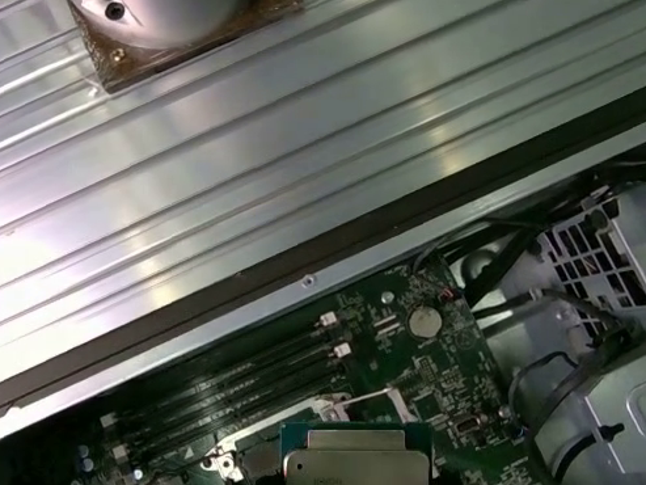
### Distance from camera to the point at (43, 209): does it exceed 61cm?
no

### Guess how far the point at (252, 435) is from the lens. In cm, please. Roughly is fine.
The camera is 32cm from the point at (252, 435).

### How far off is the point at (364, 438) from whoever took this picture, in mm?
About 154mm from the camera.

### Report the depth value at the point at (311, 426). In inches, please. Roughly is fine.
About 6in.

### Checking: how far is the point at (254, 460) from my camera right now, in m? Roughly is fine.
The camera is 0.31m from the point at (254, 460).

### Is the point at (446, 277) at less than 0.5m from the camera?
yes

